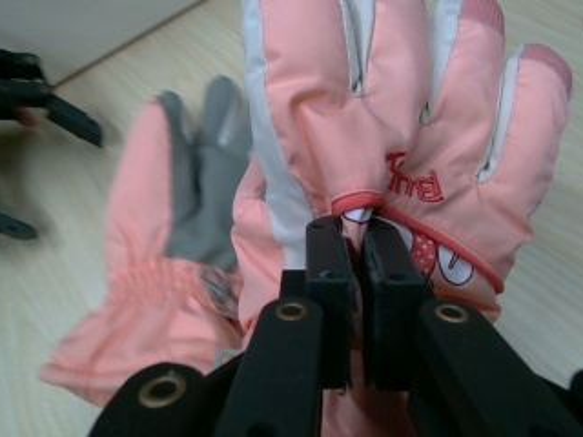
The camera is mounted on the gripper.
[INFO] the surface at (130,90) ↔ the surface at (276,343) distance (inches): 13
[INFO] estimated depth of the surface at (146,230) (inches): 8
[INFO] the surface at (84,388) camera range (inches): 7
[INFO] measured depth of the surface at (409,292) (inches): 3
[INFO] straight-line distance the surface at (146,230) to the surface at (0,319) (inches): 5
